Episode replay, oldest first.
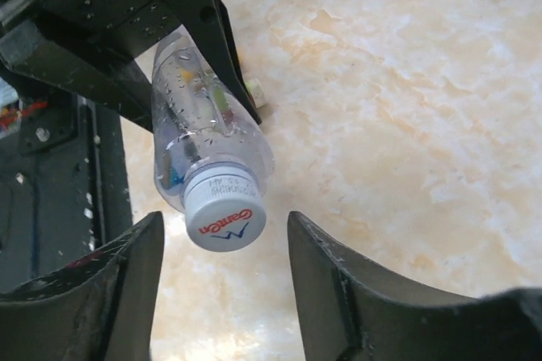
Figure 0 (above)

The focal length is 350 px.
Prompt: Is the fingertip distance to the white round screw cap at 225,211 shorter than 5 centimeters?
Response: Yes.

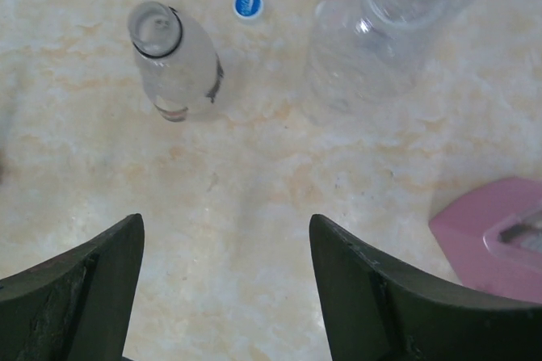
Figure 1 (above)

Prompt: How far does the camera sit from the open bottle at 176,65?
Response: 21.2 centimeters.

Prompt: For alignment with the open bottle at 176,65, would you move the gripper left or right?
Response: Left.

